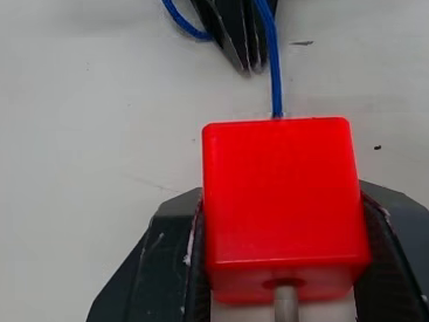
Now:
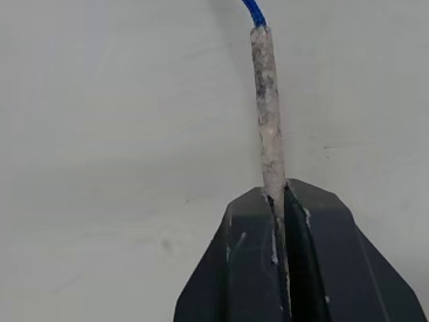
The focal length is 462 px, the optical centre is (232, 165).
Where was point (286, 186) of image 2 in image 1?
on the gripper
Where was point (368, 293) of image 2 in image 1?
on the gripper
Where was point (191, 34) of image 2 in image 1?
hidden
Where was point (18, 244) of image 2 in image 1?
out of view
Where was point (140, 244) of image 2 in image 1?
out of view
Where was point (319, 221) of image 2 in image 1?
on the gripper
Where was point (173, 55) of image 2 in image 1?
hidden
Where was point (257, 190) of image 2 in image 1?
on the gripper
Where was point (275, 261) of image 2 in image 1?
on the gripper
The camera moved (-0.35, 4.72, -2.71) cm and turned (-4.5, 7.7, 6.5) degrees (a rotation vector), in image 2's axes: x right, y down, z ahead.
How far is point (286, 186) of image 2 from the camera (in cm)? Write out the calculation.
Match in image 1: it moves with the camera, so can't triangulate
Depth ≈ 9.8 cm
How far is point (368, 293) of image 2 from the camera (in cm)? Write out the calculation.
Match in image 1: it moves with the camera, so can't triangulate
Depth ≈ 6.4 cm
